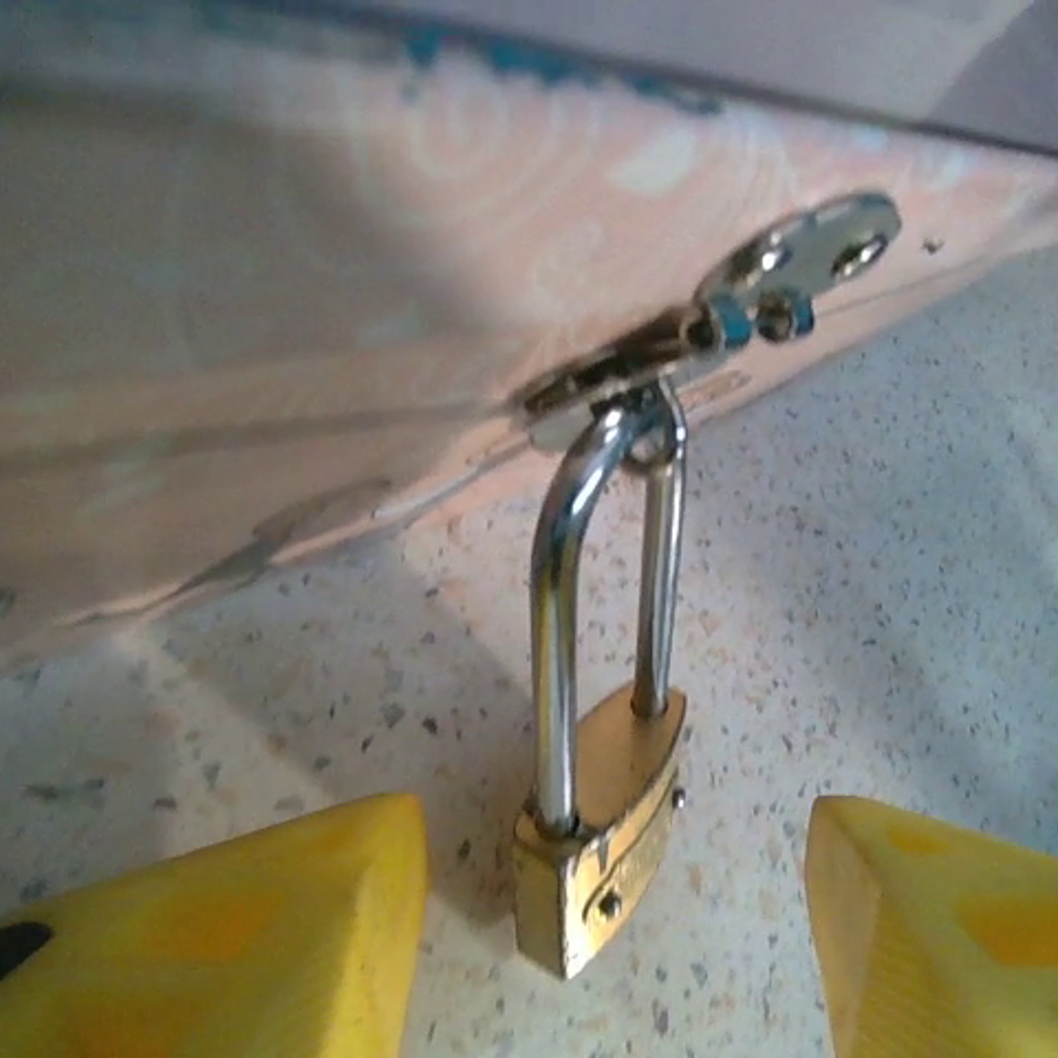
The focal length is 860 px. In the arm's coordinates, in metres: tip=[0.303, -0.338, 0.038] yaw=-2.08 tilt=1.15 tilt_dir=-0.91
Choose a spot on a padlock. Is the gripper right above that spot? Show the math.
Padlock: at (602, 851)
Going straight down, the gripper lands at: (587, 848)
Gap right in the image ≈ 0.003 m
Gap up in the image ≈ -0.001 m
Image right, in the arm's axes = (cos(yaw), sin(yaw)) = (cos(-2.08), sin(-2.08)) = (-0.487, -0.873)
Image up, in the arm's axes = (-sin(yaw), cos(yaw)) = (0.873, -0.487)
Move = gap right × image right + gap up × image up = 0.003 × (-0.487, -0.873) + (-0.001) × (0.873, -0.487) = (-0.002, -0.002) m
New position = tip + move = (0.303, -0.338) + (-0.002, -0.002) = (0.301, -0.340) m
Distance to move = √((-0.002)² + (-0.002)²) = 0.003 m
Lined up (within 0.02 m)? 0.003 < 0.02, so yes
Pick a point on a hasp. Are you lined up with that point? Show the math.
Hasp: at (779, 276)
Going straight down, the gripper lands at: (587, 848)
Gap right in the image ≈ -0.018 m (as if seen from straight overhead; perspective puts the point's pixel right of the landing spot)
Gap up in the image ≈ 0.039 m
Image right, in the arm's axes = (cos(yaw), sin(yaw)) = (cos(-2.08), sin(-2.08)) = (-0.487, -0.873)
Image up, in the arm's axes = (-sin(yaw), cos(yaw)) = (0.873, -0.487)
Move = gap right × image right + gap up × image up = -0.018 × (-0.487, -0.873) + 0.039 × (0.873, -0.487) = (0.043, -0.003) m
New position = tip + move = (0.303, -0.338) + (0.043, -0.003) = (0.346, -0.341) m
Distance to move = √(0.043² + (-0.003)²) = 0.043 m
Lined up (within 0.02 m)? 0.043 ≥ 0.02, so no
